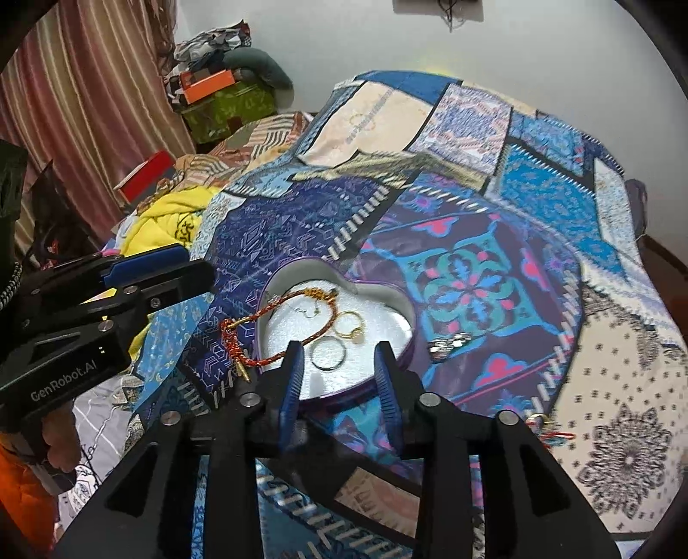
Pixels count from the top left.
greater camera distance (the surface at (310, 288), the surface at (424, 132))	The surface at (424, 132)
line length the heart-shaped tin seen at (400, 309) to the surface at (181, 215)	43.1 centimetres
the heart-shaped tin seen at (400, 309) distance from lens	16.0 centimetres
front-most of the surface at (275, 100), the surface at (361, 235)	The surface at (361, 235)
